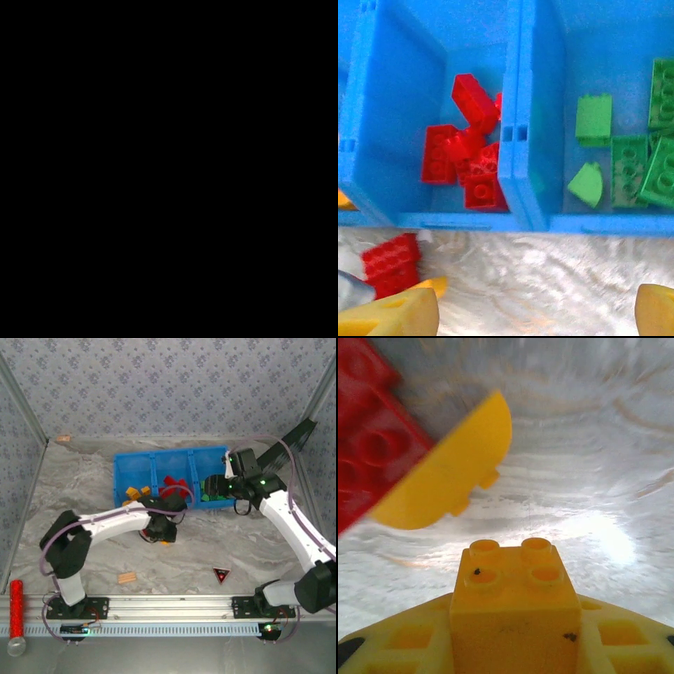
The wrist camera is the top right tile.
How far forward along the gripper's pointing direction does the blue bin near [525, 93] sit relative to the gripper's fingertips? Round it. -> Roughly 15cm.
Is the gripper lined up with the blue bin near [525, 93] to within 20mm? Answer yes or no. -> No.
